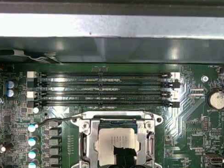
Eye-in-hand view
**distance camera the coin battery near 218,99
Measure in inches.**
The depth is 8.0 in.

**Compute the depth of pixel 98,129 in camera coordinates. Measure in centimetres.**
I'd estimate 19.9 cm.

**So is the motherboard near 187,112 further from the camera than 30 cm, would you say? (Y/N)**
N

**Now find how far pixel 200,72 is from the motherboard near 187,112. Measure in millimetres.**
48 mm

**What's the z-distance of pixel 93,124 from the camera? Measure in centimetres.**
Close to 19.8 cm.

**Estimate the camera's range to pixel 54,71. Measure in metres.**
The depth is 0.203 m.

